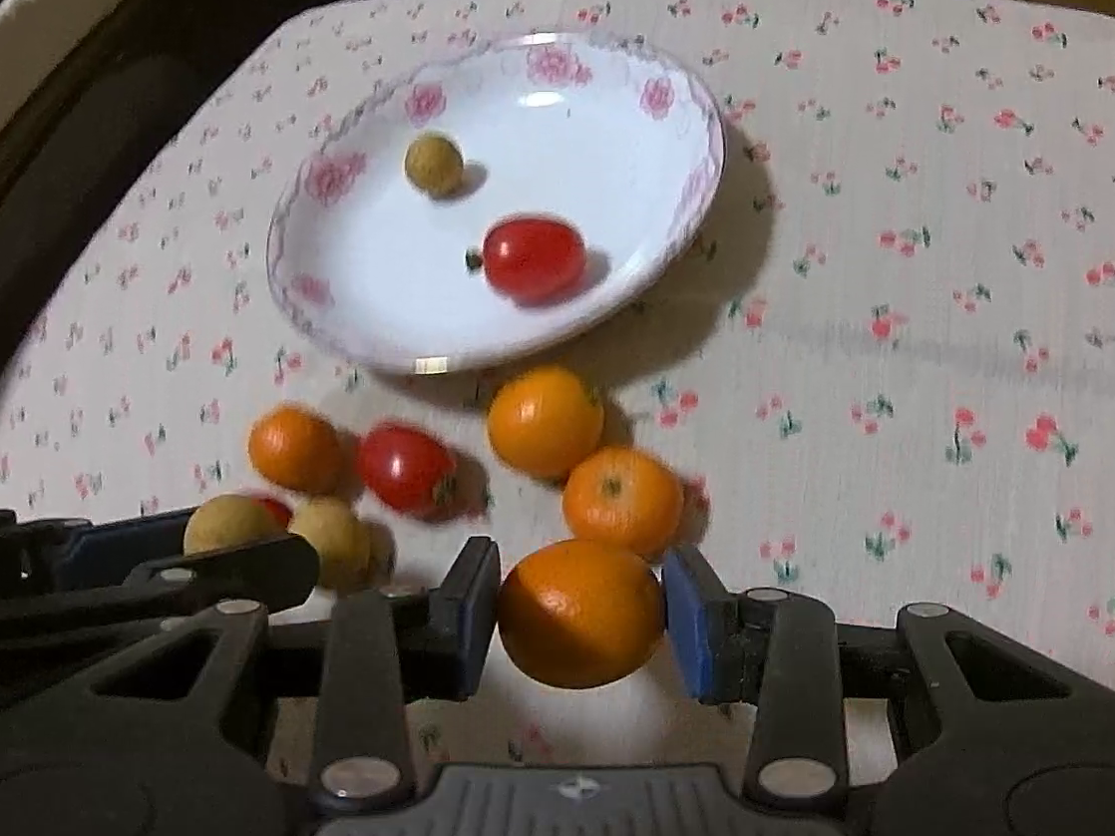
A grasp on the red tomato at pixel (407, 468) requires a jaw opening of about 2.6 cm.
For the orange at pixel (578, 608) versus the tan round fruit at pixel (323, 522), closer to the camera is the orange.
